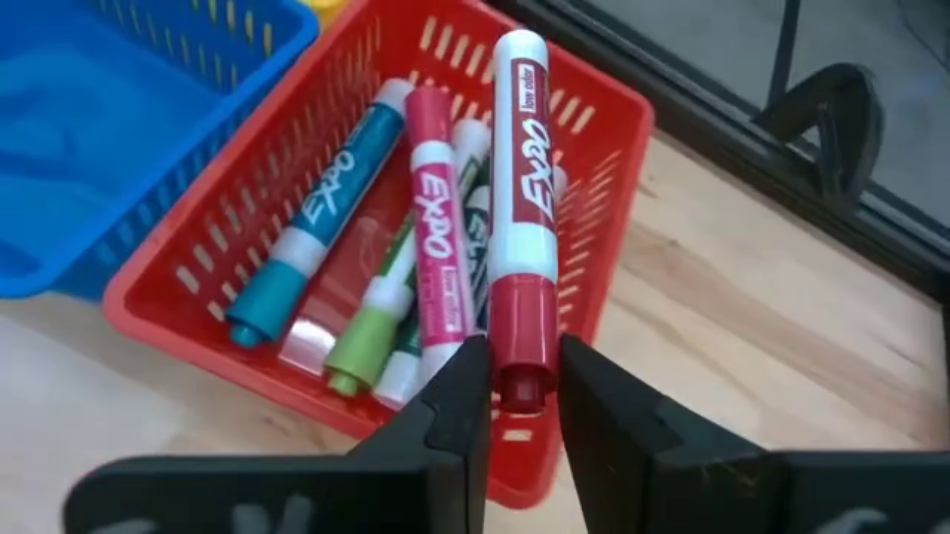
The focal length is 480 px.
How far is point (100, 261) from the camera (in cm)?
11.7
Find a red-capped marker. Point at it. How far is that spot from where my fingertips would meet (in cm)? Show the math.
Where the fingertips would meet: at (524, 351), depth ≈ 10.9 cm
Red-capped marker: at (518, 208), depth ≈ 11.6 cm
Ahead = object depth - fingertip depth = 11.6 - 10.9 = 0.7 cm
Right of the fingertips ≈ -0.1 cm
Down from the fingertips ≈ -3.3 cm
Distance = √(ahead² + right² + down²) = √(0.7² + (-0.1)² + (-3.3)²) = 3.4 cm
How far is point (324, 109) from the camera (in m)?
0.164
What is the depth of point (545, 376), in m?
0.098
